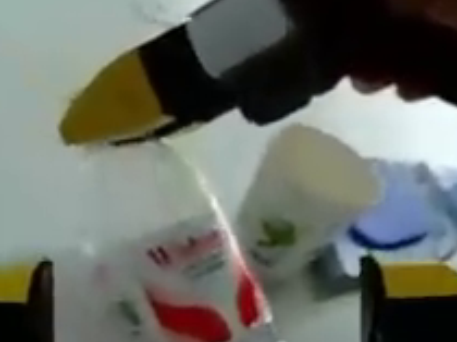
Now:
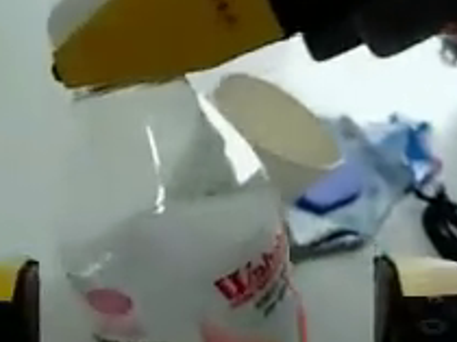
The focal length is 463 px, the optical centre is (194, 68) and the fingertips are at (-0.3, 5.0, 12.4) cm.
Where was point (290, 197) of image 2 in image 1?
[336, 232]
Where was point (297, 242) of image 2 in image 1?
[347, 273]
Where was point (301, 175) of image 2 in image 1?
[341, 213]
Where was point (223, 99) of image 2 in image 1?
[279, 147]
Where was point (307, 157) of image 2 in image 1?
[346, 198]
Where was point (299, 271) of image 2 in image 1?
[343, 299]
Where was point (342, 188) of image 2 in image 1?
[407, 229]
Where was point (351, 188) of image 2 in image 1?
[417, 229]
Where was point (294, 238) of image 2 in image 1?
[343, 268]
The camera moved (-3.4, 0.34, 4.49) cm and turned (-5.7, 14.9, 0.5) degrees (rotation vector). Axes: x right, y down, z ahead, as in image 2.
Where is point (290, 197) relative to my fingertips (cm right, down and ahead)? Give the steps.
Match in image 1: (336, 232)
Lens distortion: too large to triangulate
Depth ~ 21.2 cm
Right of the camera ~ 4.6 cm
Down from the camera ~ 6.1 cm
Offset = (right, down, depth) - fingertips = (4.6, 6.1, 21.2) - (-0.3, 5.0, 12.4) = (4.9, 1.1, 8.8) cm
Between the fingers? no
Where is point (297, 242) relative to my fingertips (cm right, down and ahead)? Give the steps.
Match in image 1: (347, 273)
Lens distortion: too large to triangulate
Depth ~ 25.4 cm
Right of the camera ~ 6.0 cm
Down from the camera ~ 10.3 cm
Offset = (right, down, depth) - fingertips = (6.0, 10.3, 25.4) - (-0.3, 5.0, 12.4) = (6.3, 5.3, 13.0) cm
Between the fingers? no
